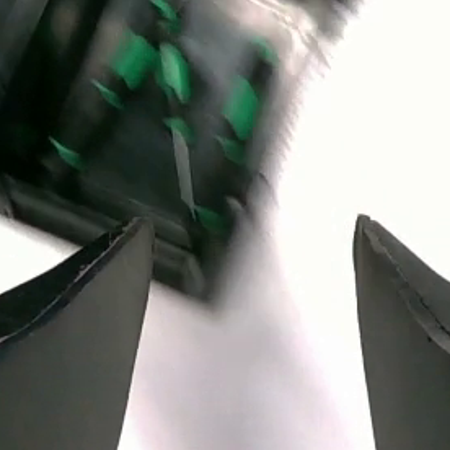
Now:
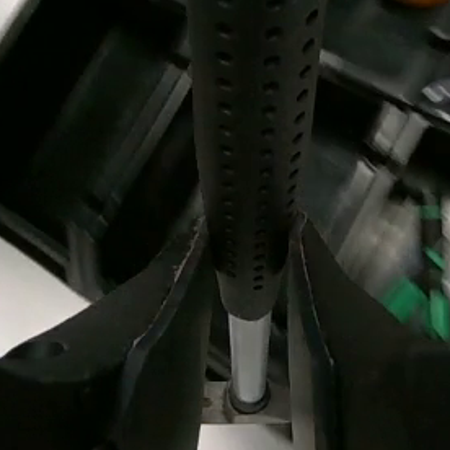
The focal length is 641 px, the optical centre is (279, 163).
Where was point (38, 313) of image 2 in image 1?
out of view
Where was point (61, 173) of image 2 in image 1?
out of view
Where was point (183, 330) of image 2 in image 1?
on the gripper
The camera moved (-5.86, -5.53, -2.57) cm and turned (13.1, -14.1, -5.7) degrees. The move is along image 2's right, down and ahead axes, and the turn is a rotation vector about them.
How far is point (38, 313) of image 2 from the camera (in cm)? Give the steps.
Same point in image 1: out of view, so can't triangulate
Depth by eye ≈ 41.8 cm
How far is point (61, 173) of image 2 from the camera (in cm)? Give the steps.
Same point in image 1: out of view, so can't triangulate
Depth by eye ≈ 44.0 cm
